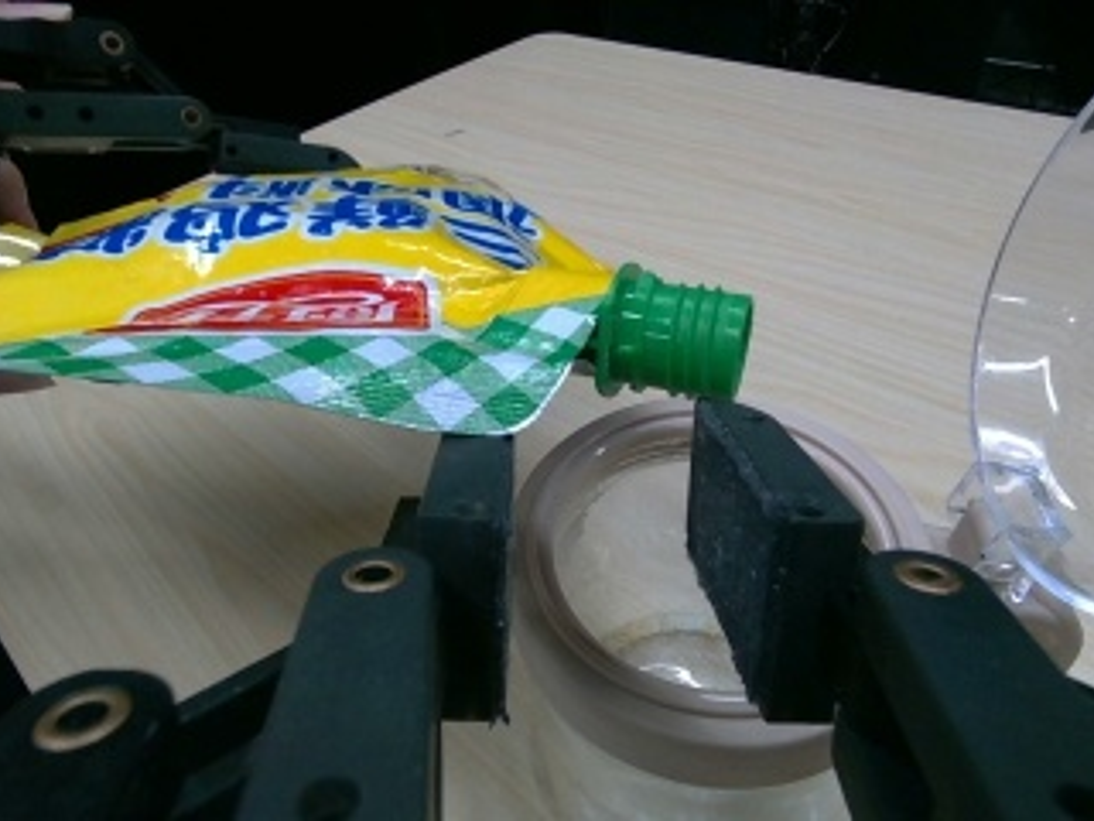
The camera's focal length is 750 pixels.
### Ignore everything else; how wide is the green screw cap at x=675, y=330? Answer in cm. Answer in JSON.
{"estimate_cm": 2.0}

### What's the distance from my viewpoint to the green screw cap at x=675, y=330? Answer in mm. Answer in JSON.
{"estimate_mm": 103}

